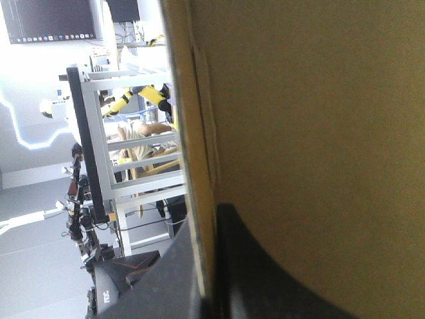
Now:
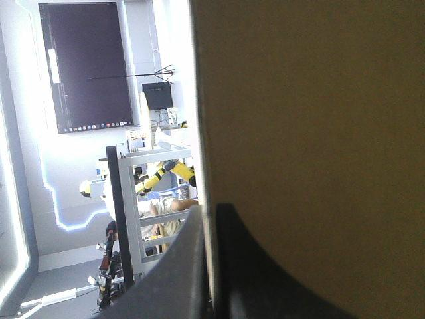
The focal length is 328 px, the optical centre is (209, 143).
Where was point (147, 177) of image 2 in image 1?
[113, 99]
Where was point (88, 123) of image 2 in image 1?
[44, 34]
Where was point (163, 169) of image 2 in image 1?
[130, 92]
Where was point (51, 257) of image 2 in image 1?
[15, 174]
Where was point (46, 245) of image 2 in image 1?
[9, 163]
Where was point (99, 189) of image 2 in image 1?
[62, 111]
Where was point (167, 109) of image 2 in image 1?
[132, 23]
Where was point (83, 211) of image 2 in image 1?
[45, 129]
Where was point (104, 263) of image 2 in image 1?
[72, 188]
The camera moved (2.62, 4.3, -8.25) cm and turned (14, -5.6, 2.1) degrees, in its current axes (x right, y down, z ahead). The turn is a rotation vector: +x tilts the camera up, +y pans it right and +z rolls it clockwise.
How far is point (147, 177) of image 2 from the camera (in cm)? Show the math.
Same point in image 1: (113, 99)
Lens distortion: small
With the camera's turn undone = (113, 99) rotated by (-14, 5.6, -2.1) degrees = (147, 183)
Shift in y = 183 - 177 = 6 px, too small to triangulate
Depth: about 320.6 cm
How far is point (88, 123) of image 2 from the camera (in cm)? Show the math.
Same point in image 1: (44, 34)
Lens distortion: small
With the camera's turn undone = (44, 34) rotated by (-14, 5.6, -2.1) degrees = (87, 125)
Shift in y = 125 - 123 = 2 px, too small to triangulate
Depth: about 481.9 cm
